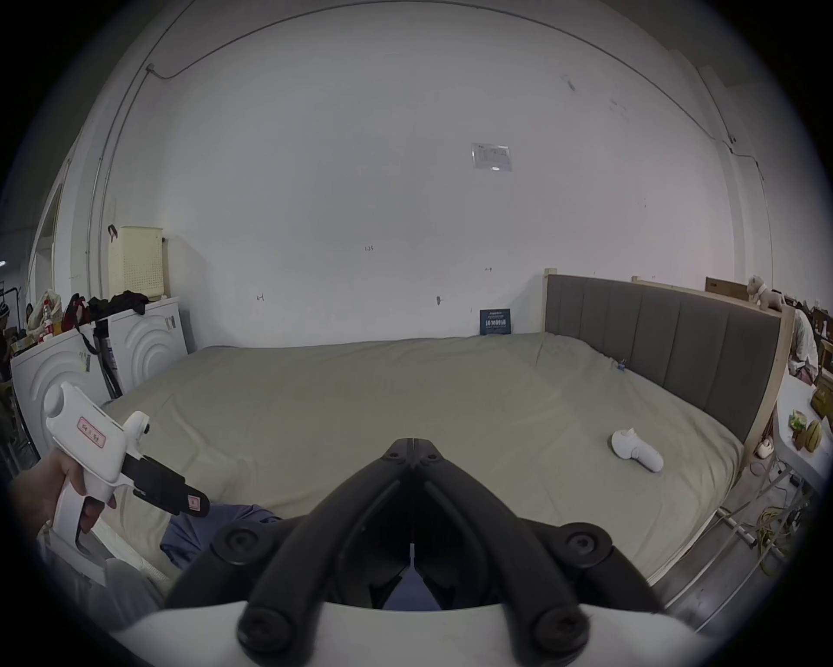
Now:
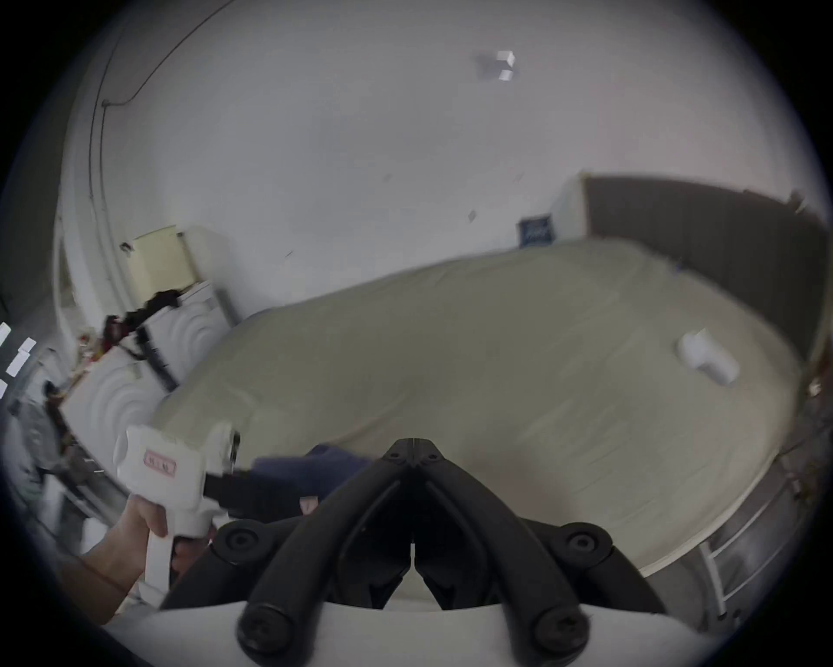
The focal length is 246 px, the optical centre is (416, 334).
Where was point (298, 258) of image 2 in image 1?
[267, 304]
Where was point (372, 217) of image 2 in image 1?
[345, 283]
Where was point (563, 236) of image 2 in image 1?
[519, 331]
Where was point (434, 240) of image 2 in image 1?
[398, 317]
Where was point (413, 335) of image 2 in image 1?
[366, 410]
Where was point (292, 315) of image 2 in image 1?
[249, 360]
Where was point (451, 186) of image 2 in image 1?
[424, 269]
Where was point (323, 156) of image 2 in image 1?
[316, 212]
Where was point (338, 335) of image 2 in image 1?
[293, 394]
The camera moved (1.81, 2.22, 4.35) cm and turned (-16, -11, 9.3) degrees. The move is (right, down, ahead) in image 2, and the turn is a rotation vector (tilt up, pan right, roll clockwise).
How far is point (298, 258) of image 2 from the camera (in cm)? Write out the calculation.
Same point in image 1: (267, 304)
Lens distortion: too large to triangulate
Depth ≈ 120.3 cm
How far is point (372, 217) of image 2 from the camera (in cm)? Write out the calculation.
Same point in image 1: (345, 283)
Lens distortion: too large to triangulate
Depth ≈ 108.7 cm
